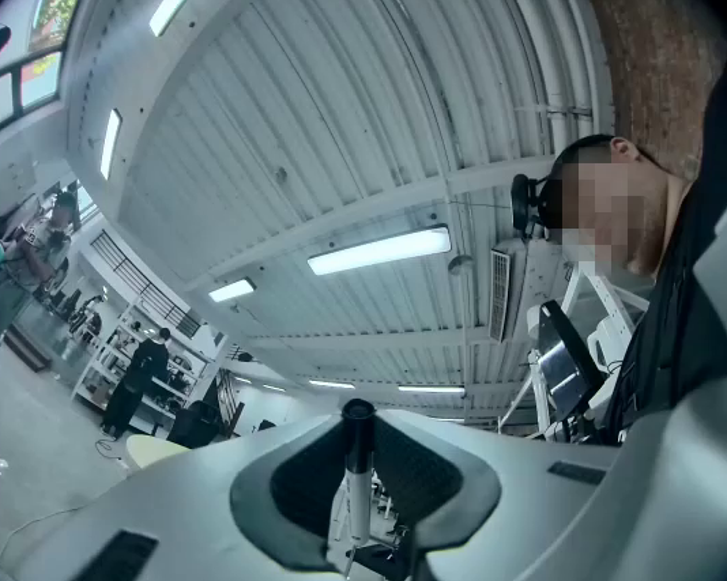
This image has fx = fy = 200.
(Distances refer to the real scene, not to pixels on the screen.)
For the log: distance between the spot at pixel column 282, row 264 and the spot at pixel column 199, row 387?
3.29 m

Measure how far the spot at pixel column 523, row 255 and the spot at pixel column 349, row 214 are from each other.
1.42 m

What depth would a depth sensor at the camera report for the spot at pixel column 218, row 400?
5.90 m

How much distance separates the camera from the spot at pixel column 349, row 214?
1.63 m

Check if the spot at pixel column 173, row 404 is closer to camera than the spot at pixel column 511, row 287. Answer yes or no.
no

